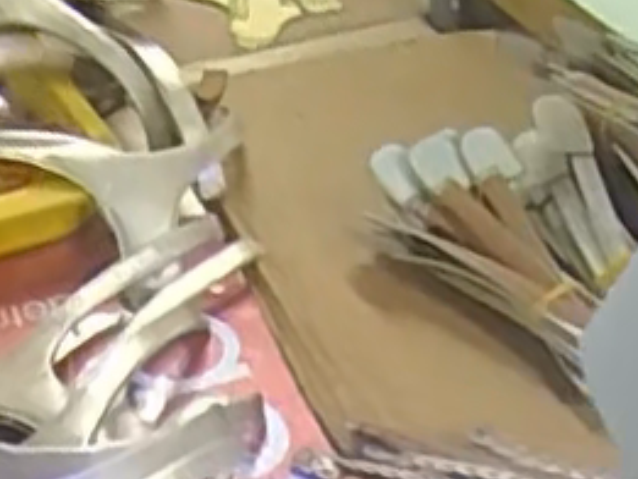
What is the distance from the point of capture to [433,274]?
656 mm

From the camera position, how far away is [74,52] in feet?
2.462

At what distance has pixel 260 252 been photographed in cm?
66.0

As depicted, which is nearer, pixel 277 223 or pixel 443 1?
pixel 277 223

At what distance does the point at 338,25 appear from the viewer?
0.902m

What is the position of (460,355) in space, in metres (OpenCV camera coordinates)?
(0.065, 0.053, 0.638)

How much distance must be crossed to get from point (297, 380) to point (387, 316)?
0.071 metres

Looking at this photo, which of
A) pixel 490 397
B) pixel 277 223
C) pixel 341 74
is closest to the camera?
pixel 490 397

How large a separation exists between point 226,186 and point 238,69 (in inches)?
5.55

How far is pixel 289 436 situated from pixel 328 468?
0.029 m

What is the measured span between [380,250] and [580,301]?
10.4cm

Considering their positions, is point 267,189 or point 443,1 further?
point 443,1

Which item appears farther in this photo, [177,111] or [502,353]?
[177,111]

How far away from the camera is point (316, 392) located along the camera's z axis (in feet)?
1.976

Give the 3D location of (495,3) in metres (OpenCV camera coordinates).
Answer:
(0.115, -0.154, 0.891)

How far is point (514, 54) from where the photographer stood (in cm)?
76.4

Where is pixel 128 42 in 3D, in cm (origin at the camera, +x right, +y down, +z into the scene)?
(-9.8, -10.1, 70.8)

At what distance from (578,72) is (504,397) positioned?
0.657ft

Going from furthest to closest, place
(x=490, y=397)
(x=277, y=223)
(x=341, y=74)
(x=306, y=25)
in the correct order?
1. (x=306, y=25)
2. (x=341, y=74)
3. (x=277, y=223)
4. (x=490, y=397)

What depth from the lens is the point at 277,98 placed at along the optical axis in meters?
0.767

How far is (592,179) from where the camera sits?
0.662 metres

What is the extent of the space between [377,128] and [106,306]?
0.589 ft

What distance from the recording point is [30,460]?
1.713ft
